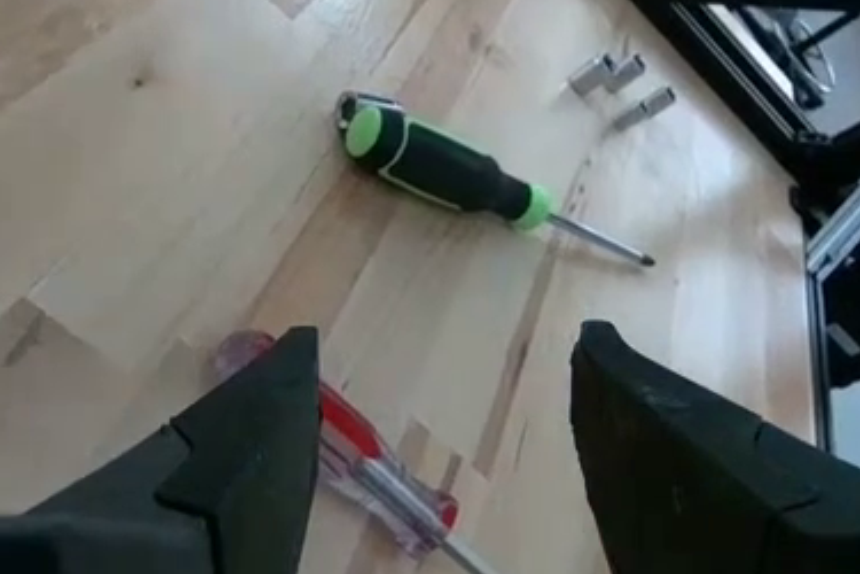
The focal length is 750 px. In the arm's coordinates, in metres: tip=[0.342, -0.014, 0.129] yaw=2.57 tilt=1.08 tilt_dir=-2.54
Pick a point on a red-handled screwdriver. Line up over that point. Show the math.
Red-handled screwdriver: pixel (361, 469)
Spot straight below the gripper: (122, 539)
Error right in the image ≈ 0.066 m
Error up in the image ≈ 0.026 m
Image right, in the arm's axes = (cos(yaw), sin(yaw)) = (cos(2.57), sin(2.57)) = (-0.841, 0.541)
Image up, in the arm's axes = (-sin(yaw), cos(yaw)) = (-0.541, -0.841)
Move = error right × image right + error up × image up = 0.066 × (-0.841, 0.541) + 0.026 × (-0.541, -0.841) = (-0.070, 0.014) m
Target = tip + move = (0.342, -0.014) + (-0.070, 0.014) = (0.272, 0.000) m
Length of the move = √((-0.070)² + 0.014²) = 0.071 m
Lined up already (within 0.02 m)? 0.071 ≥ 0.02, so no
